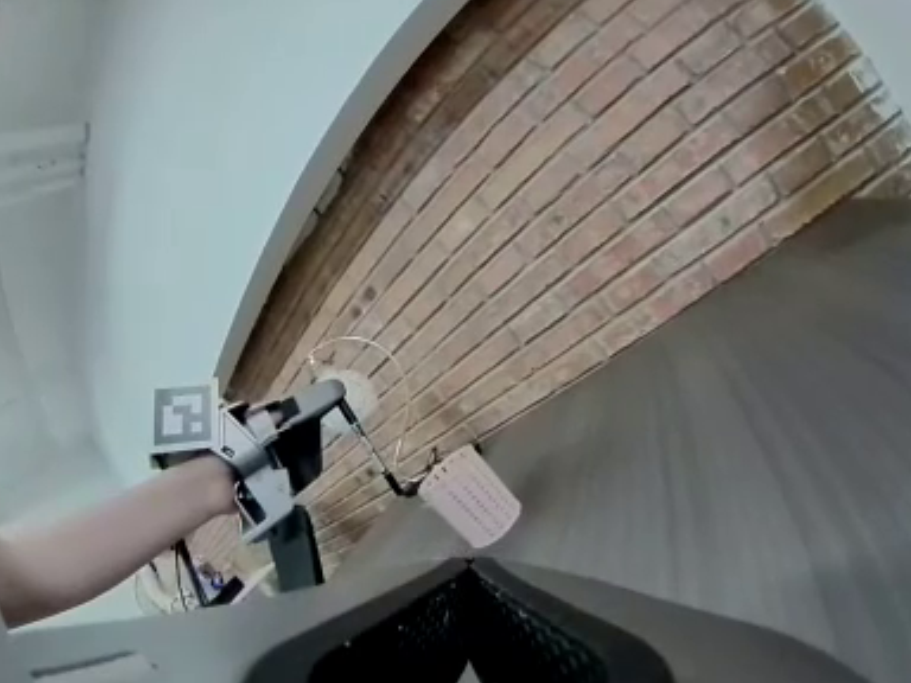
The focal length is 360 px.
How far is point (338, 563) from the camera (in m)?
1.466
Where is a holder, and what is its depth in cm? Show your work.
Position in the image: (468, 501)
Edges: (446, 523), (495, 474)
Span in the image = √((495 − 446)² + (523 − 474)²) = 69 px
Real span ≈ 8.1 cm
Distance = focal length × real span / span in the image = 360 × 8.1 / 69 = 42.3 cm
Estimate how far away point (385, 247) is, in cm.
74.9
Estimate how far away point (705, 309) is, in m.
0.502
